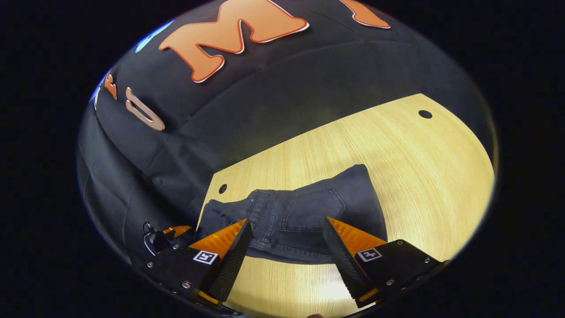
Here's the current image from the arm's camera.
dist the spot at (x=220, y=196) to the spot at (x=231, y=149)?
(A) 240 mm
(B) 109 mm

A

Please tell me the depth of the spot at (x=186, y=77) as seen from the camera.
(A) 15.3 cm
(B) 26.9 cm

B

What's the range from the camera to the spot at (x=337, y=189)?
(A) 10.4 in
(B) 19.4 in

A

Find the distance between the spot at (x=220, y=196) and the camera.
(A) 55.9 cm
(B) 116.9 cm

A

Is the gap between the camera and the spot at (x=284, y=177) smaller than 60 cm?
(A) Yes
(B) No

A

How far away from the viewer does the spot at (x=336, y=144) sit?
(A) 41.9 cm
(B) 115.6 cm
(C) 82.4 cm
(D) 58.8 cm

A

